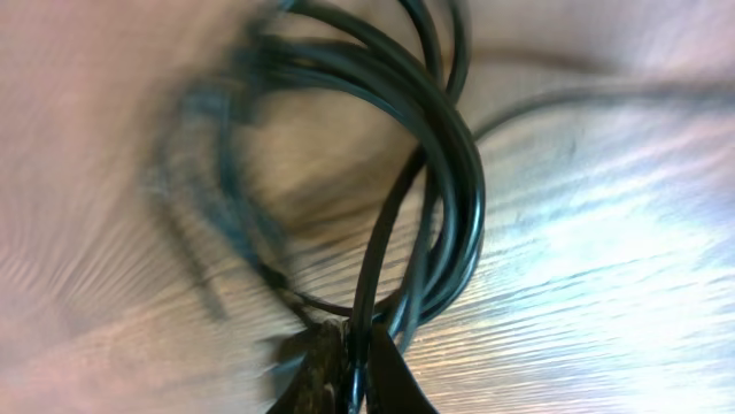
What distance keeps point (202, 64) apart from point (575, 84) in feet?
0.501

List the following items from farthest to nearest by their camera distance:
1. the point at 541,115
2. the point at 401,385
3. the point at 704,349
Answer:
1. the point at 704,349
2. the point at 541,115
3. the point at 401,385

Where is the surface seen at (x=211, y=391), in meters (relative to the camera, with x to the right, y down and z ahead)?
(-0.123, 0.151, 0.299)

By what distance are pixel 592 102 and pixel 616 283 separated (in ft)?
0.253

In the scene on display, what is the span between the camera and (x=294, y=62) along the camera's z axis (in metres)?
0.152

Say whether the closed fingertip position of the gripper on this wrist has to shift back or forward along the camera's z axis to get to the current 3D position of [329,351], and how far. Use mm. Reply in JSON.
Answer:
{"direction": "back", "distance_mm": 20}

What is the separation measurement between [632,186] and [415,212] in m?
0.082

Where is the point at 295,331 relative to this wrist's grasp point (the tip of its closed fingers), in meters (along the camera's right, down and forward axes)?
(-0.043, 0.044, 0.137)

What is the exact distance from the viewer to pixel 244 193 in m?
0.194

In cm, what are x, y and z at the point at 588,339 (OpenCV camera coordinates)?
(10.3, 6.2, 16.9)

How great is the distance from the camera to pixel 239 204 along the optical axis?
0.199 metres

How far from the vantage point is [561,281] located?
16.1 centimetres

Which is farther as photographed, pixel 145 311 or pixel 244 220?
pixel 145 311

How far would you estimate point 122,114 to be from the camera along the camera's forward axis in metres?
0.196

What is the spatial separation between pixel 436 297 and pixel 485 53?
97mm

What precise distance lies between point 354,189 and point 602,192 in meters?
0.100

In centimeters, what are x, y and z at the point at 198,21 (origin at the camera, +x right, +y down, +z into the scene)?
(-7.1, -7.9, 15.9)

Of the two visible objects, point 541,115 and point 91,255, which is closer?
point 541,115

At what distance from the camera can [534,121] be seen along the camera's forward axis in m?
0.135

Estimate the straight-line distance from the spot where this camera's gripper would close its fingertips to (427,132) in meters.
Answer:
0.077

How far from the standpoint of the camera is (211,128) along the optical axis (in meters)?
0.182

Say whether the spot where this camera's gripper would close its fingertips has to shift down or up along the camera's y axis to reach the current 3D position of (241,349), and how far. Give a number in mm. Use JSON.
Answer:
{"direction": "down", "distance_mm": 65}

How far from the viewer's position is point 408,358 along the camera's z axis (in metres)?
0.211

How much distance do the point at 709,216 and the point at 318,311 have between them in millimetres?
181

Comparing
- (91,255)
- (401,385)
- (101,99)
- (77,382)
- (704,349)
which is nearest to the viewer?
(401,385)

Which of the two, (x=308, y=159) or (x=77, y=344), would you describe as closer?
(x=308, y=159)

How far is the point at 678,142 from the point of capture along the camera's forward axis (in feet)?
0.409
